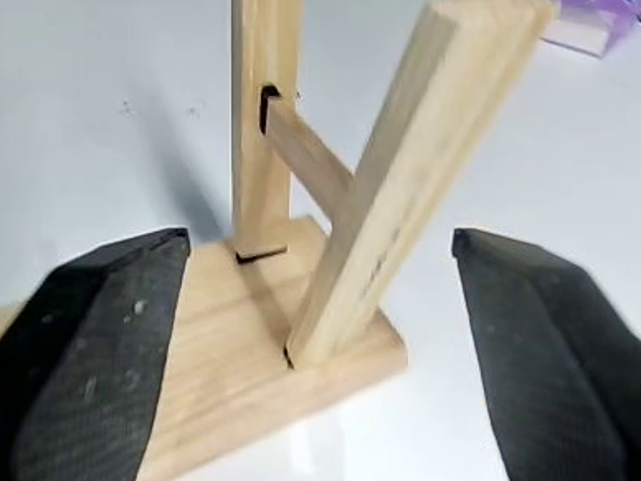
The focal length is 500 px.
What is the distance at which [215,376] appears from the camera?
0.871ft

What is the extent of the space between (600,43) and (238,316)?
0.585 meters

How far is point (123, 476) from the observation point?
0.077 metres

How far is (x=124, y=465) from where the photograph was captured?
0.078m

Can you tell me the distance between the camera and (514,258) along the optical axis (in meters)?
0.078

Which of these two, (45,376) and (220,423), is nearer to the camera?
(45,376)

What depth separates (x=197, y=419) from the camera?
0.818ft

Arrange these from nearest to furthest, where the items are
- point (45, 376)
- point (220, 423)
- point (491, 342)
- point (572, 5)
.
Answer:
1. point (45, 376)
2. point (491, 342)
3. point (220, 423)
4. point (572, 5)

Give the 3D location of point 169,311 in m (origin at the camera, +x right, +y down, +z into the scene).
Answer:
(-0.028, 0.013, 0.097)

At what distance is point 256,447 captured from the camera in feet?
0.874

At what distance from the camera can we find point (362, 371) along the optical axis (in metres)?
0.275

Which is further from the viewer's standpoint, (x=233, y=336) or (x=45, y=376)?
(x=233, y=336)

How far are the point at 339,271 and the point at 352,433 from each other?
112mm

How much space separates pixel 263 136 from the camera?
0.843 ft

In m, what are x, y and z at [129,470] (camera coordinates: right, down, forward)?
(-0.029, 0.034, 0.079)

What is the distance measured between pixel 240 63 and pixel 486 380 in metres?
0.191

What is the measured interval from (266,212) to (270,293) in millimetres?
49

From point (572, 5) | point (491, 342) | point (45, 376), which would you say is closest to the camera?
point (45, 376)

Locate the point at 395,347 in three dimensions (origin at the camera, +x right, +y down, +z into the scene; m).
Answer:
(0.042, 0.060, 0.283)

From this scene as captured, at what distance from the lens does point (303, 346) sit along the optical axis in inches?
9.94

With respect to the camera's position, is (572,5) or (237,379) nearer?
(237,379)

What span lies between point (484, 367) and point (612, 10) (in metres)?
0.688

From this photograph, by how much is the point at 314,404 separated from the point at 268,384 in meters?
0.027
